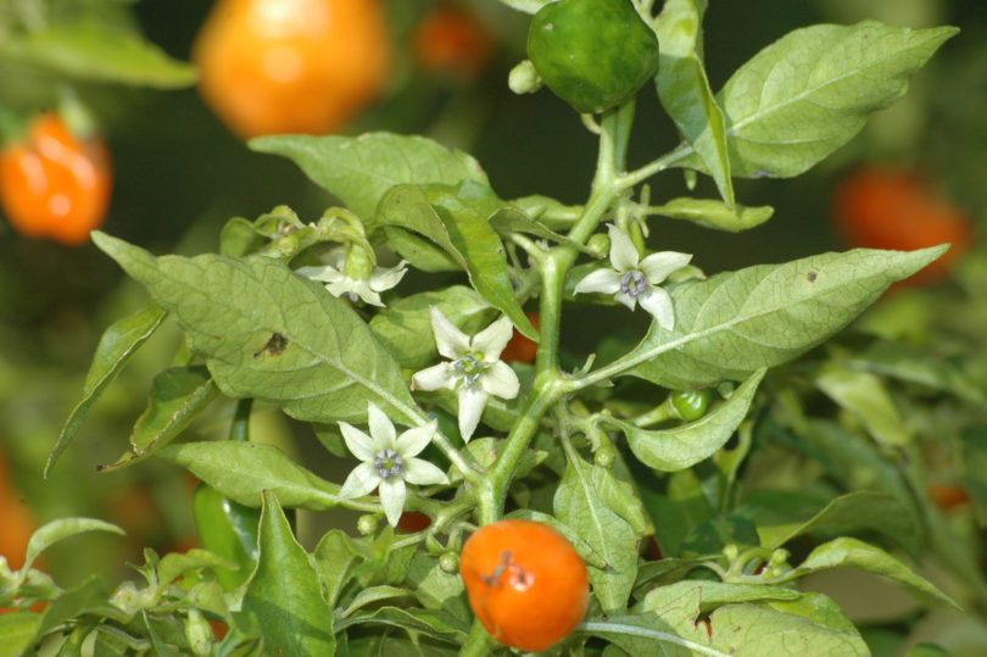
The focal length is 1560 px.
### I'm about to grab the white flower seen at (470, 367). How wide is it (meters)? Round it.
Roughly 0.02 m.

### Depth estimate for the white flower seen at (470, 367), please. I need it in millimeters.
Roughly 286 mm.

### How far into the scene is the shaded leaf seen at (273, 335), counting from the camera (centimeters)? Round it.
Roughly 27 cm.

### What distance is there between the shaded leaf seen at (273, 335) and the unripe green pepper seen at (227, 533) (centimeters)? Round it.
Roughly 7 cm.

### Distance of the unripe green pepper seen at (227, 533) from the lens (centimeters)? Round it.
Roughly 33 cm.

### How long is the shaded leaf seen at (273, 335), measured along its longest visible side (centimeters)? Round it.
Roughly 7 cm.

